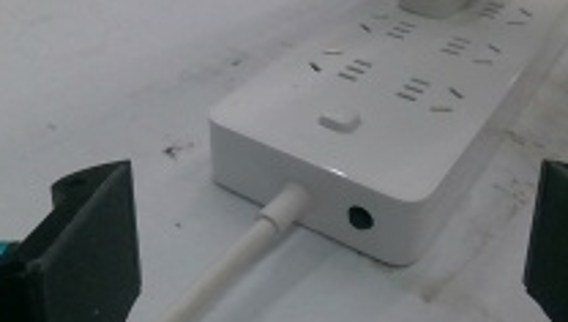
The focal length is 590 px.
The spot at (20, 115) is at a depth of 0.27 metres.
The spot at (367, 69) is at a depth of 0.24 metres.
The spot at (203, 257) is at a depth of 0.20 metres.
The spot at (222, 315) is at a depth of 0.18 metres.
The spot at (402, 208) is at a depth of 0.18 metres.
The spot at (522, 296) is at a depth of 0.19 metres.
